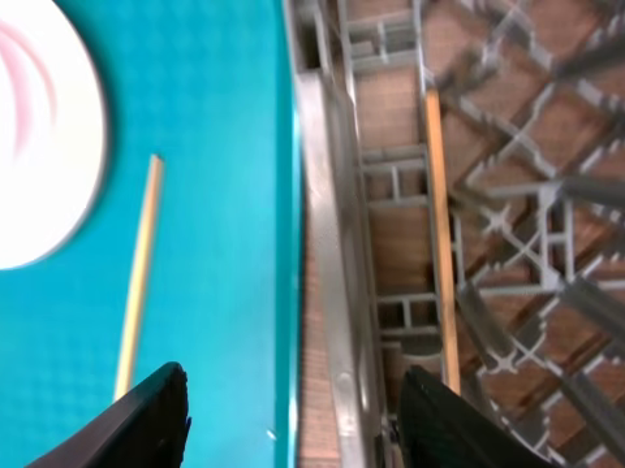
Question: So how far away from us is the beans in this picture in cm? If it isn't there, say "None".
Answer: None

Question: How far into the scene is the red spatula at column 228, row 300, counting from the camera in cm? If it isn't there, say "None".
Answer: None

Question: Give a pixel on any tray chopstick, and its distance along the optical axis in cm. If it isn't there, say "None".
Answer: column 139, row 274, 26 cm

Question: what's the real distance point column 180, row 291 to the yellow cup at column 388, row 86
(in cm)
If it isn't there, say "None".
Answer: None

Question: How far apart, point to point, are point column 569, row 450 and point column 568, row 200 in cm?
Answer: 14

